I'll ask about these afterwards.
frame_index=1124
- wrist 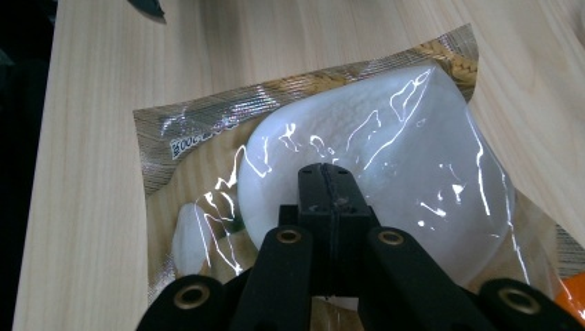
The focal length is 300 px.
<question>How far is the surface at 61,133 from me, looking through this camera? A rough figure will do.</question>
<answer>140 millimetres</answer>
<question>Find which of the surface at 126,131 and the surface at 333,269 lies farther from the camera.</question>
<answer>the surface at 126,131</answer>
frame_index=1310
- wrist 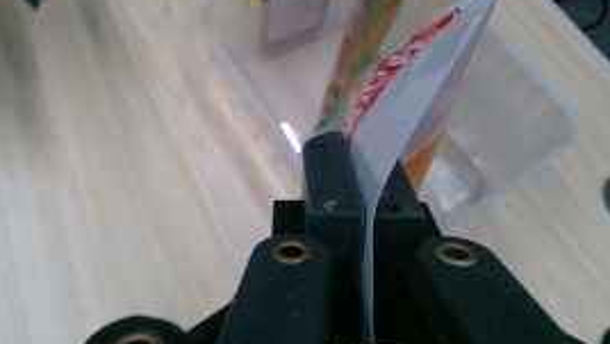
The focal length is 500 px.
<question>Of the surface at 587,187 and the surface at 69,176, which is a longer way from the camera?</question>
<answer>the surface at 587,187</answer>
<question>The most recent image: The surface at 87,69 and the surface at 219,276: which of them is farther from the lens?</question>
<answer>the surface at 87,69</answer>
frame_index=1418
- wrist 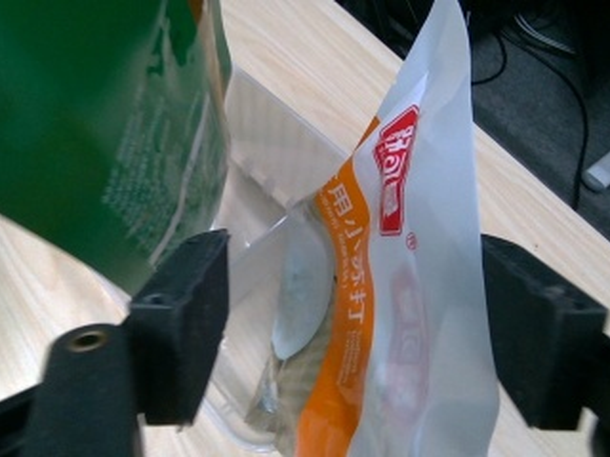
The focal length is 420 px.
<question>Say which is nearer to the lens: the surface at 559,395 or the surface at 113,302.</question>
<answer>the surface at 559,395</answer>
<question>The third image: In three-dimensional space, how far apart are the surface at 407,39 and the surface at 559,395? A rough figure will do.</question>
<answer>1561 millimetres</answer>
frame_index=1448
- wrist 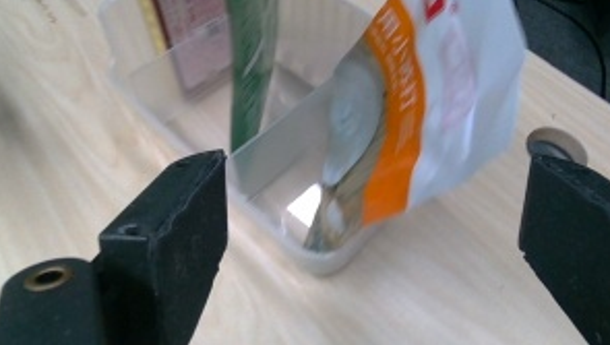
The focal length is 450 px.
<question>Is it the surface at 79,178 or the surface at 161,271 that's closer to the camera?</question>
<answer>the surface at 161,271</answer>
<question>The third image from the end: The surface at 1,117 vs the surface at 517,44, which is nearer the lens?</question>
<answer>the surface at 1,117</answer>
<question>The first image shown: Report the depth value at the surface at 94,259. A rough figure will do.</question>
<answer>120 millimetres</answer>
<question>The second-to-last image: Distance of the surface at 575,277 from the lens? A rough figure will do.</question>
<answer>321 millimetres</answer>
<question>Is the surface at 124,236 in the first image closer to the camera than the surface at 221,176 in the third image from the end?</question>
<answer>yes</answer>
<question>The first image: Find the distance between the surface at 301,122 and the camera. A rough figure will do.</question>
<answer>113 millimetres</answer>
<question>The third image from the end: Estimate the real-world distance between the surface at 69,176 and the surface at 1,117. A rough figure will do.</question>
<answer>71 millimetres</answer>
